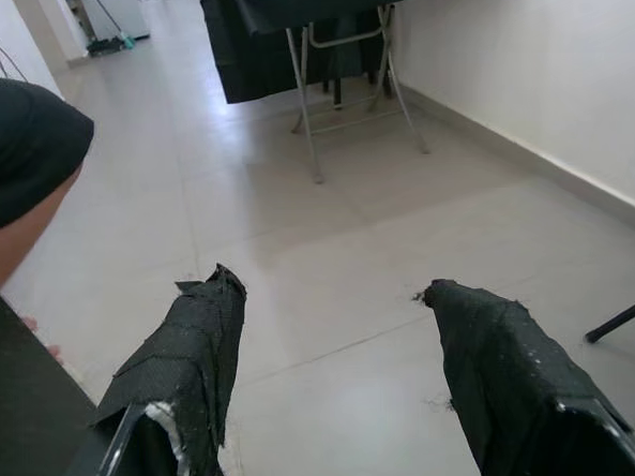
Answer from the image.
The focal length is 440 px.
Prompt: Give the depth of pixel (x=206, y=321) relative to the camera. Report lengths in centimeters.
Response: ~7.8 centimeters.

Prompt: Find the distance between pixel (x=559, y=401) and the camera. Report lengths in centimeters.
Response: ~6.1 centimeters.

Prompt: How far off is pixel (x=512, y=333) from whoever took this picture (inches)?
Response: ~2.9 inches.

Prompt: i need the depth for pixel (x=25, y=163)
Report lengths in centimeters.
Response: ~53.9 centimeters.

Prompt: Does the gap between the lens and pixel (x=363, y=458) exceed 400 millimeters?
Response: Yes.

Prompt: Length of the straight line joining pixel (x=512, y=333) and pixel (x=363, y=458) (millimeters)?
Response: ~923 millimeters.

